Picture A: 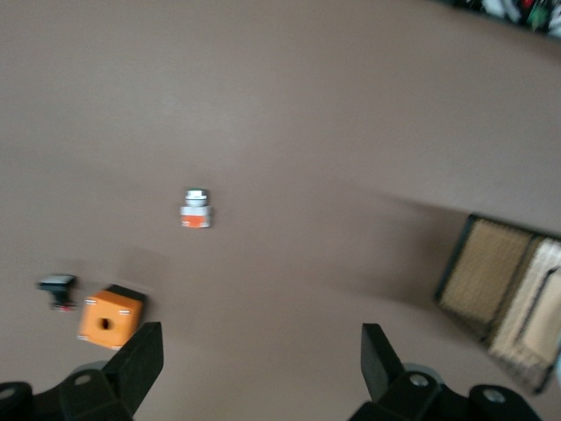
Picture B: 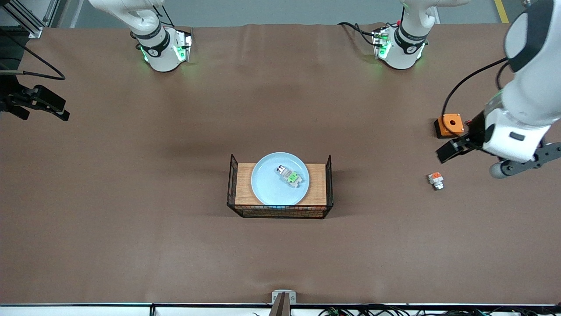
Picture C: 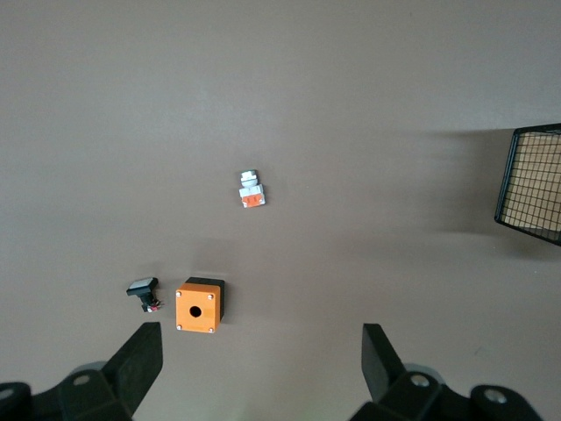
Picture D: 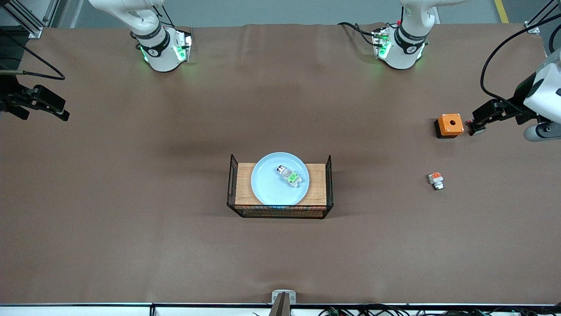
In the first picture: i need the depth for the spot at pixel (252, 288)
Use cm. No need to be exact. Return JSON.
{"answer_cm": 59}
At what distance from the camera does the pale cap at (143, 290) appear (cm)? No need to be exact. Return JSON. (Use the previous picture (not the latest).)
{"answer_cm": 64}
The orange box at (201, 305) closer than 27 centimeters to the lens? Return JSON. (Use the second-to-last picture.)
{"answer": false}
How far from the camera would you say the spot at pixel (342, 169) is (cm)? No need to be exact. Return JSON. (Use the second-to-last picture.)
{"answer_cm": 59}
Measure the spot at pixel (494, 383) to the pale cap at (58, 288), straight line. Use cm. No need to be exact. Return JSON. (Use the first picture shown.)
{"answer_cm": 77}
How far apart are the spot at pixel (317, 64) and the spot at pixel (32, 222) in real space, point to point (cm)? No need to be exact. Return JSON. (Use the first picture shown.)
{"answer_cm": 56}
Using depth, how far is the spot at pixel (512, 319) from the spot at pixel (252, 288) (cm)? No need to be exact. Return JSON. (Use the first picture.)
{"answer_cm": 38}
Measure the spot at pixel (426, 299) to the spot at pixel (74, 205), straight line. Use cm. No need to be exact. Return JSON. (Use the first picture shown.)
{"answer_cm": 63}
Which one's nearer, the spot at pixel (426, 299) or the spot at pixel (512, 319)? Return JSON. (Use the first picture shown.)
{"answer": "spot at pixel (512, 319)"}
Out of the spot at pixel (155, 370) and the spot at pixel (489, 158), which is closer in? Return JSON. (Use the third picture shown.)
{"answer": "spot at pixel (155, 370)"}
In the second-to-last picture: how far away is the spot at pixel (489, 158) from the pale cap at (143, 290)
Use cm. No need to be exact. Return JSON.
{"answer_cm": 66}
